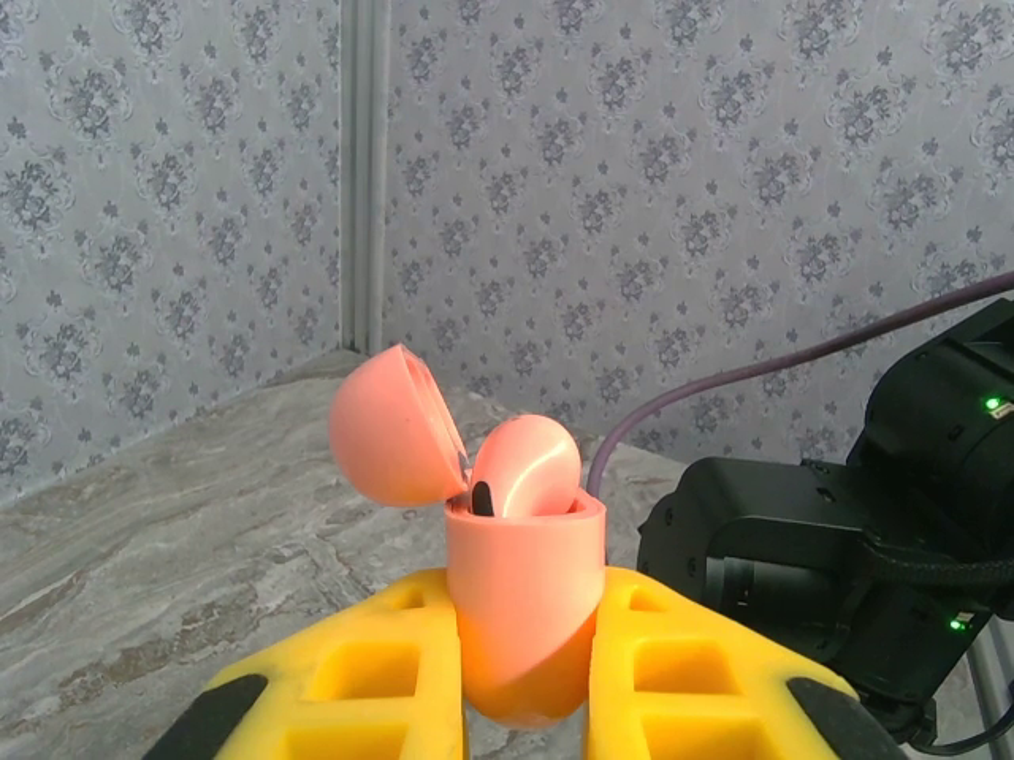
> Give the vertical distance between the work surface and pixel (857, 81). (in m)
0.384 m
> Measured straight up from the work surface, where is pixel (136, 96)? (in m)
0.299 m
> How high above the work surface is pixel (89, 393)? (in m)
0.054 m
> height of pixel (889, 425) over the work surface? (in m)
0.263 m
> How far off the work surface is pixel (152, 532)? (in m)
0.000 m
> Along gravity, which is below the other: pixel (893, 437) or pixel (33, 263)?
pixel (33, 263)
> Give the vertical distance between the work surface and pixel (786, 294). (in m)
0.186 m
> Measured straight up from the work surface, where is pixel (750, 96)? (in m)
0.360 m
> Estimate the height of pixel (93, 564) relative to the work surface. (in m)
0.000 m
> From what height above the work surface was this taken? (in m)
0.348 m
